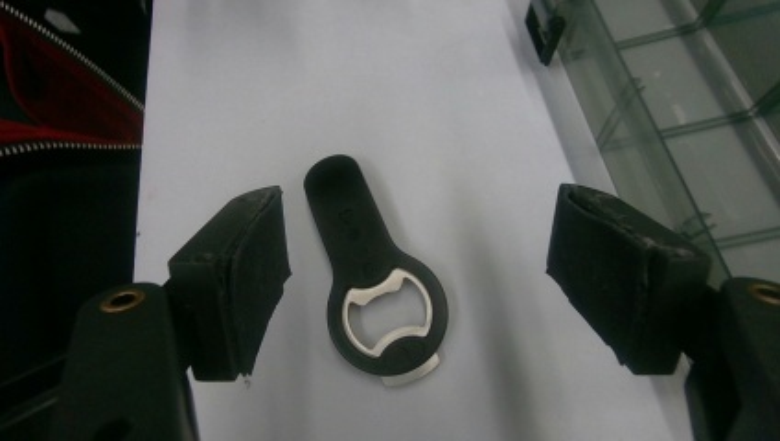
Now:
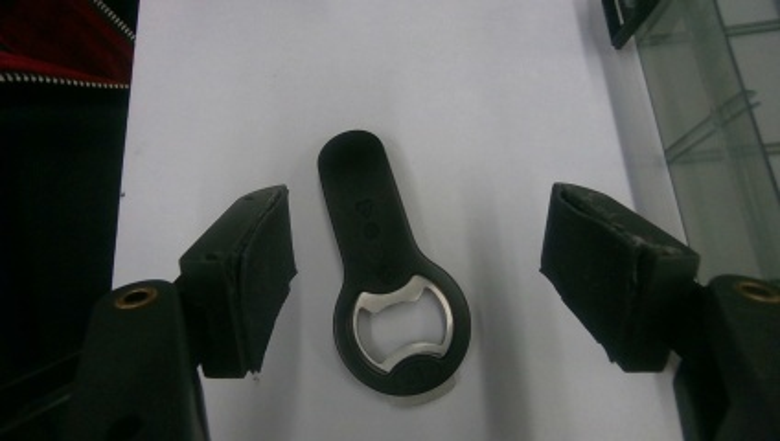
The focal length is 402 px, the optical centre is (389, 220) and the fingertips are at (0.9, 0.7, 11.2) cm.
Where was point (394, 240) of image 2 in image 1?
[373, 240]
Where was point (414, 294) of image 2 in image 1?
[396, 285]
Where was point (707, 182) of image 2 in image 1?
[634, 163]
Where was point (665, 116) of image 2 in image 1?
[591, 114]
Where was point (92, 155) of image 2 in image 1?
[110, 205]
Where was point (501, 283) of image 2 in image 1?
[474, 270]
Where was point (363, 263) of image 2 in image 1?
[348, 263]
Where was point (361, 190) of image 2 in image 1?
[342, 202]
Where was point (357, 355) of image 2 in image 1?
[351, 344]
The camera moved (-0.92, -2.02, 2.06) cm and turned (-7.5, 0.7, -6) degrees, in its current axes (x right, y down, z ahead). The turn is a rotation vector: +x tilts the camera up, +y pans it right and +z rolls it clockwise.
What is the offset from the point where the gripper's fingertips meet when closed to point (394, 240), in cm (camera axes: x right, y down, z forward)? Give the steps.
Same point in image 1: (373, 240)
Lens distortion: small
With the camera's turn undone = (373, 240) rotated by (7.5, -0.7, 6) degrees = (369, 185)
Parallax in y = 185 - 240 = -55 px
Pixels from centre = 185 - 220 = -35 px
Depth = (focal length * move down - pixels from centre * move ahead) / parallax = (402 * (-2.02) - (-35) * 2.06) / (-55) = (-812.04 - (-72.1)) / (-55) = -739.94 / (-55) = 13.5 cm
Right of the camera = (x - centre x) * depth / focal length = (394 - 389) * 13.5 / 402 = 0.2 cm
Down from the camera = (y - centre y) * depth / focal length = (240 - 220) * 13.5 / 402 = 0.7 cm
From the fingertips = (right, down, depth) - fingertips = (0.2, 0.7, 13.5) - (0.9, 0.7, 11.2) = (-0.7, 0.0, 2.3) cm
Between the fingers? no
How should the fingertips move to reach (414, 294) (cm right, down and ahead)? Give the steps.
Same point in image 1: (396, 285)
Lens distortion: small
With the camera's turn undone = (396, 285) rotated by (7.5, -0.7, 6) degrees = (387, 232)
Parallax in y = 232 - 294 = -62 px
Pixels from centre = 232 - 220 = 12 px
Depth = (focal length * move down - pixels from centre * move ahead) / parallax = (402 * (-2.02) - 12 * 2.06) / (-62) = (-812.04 - 24.72) / (-62) = -836.76 / (-62) = 13.5 cm
Right of the camera = (x - centre x) * depth / focal length = (414 - 389) * 13.5 / 402 = 0.8 cm
Down from the camera = (y - centre y) * depth / focal length = (294 - 220) * 13.5 / 402 = 2.5 cm
From the fingertips = (right, down, depth) - fingertips = (0.8, 2.5, 13.5) - (0.9, 0.7, 11.2) = (-0.1, 1.8, 2.3) cm
Between the fingers? no
